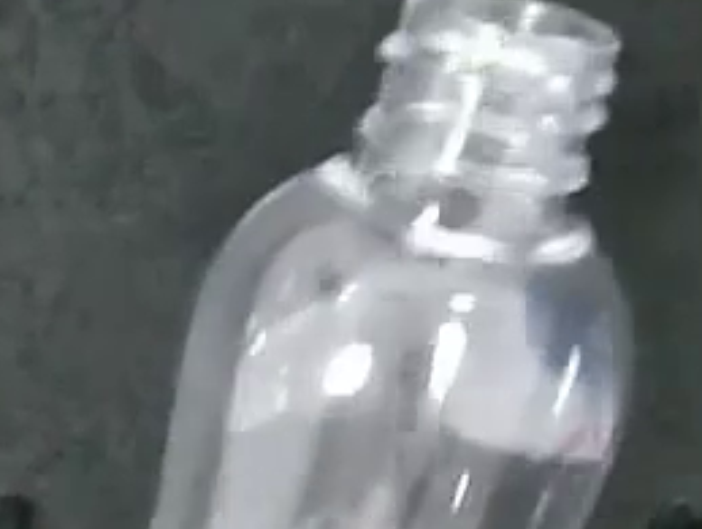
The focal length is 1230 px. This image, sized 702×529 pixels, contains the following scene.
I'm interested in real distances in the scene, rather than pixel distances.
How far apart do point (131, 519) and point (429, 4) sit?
6.9cm

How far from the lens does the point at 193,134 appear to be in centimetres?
13.0

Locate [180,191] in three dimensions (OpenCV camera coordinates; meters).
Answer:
(-0.018, -0.008, 0.132)

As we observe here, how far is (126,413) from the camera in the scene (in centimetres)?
14.1

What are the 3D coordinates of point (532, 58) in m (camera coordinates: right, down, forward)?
(0.016, -0.019, 0.119)

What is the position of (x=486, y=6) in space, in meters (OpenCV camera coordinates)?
(0.013, -0.024, 0.124)

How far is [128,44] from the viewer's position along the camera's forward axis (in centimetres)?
12.6

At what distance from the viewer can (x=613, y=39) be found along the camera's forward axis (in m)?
0.126

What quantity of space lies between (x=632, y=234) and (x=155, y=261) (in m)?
0.051

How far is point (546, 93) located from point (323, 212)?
2.3cm

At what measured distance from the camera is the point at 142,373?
0.139m

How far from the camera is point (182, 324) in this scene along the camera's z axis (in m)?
0.138

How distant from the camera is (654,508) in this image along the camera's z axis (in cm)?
15.1

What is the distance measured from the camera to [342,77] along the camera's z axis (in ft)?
0.423

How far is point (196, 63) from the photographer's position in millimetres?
127
